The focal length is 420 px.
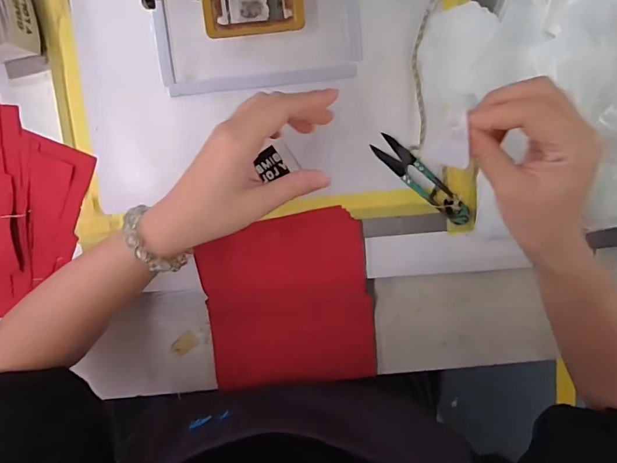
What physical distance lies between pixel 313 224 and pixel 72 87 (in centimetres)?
24.2

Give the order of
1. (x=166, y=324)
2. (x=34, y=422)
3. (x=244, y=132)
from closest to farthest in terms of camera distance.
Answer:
(x=244, y=132) → (x=34, y=422) → (x=166, y=324)

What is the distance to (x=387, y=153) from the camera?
0.37m

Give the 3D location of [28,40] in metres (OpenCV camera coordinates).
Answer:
(-0.230, -0.157, 0.347)

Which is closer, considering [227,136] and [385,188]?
[227,136]

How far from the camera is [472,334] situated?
1.430 feet

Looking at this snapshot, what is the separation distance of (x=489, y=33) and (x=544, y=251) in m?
0.19

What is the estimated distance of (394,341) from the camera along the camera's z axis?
428 millimetres

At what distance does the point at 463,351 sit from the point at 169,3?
42.5 centimetres

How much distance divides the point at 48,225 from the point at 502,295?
0.43m

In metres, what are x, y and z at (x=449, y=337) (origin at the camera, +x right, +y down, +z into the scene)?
(0.146, 0.110, 0.436)

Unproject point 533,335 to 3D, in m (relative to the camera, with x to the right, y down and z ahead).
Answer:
(0.225, 0.104, 0.422)

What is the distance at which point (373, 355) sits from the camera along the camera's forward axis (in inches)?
16.45

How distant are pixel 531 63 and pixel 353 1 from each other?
157 millimetres

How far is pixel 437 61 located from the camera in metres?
0.36

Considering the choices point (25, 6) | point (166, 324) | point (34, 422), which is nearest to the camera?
point (34, 422)

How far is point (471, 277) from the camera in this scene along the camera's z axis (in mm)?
410

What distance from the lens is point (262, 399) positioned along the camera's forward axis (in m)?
0.40

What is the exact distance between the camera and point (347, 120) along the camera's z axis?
369 millimetres

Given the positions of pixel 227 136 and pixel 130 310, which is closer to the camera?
pixel 227 136

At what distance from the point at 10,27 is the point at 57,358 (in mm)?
263

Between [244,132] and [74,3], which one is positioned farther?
[74,3]

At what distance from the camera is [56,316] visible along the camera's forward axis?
32.1cm
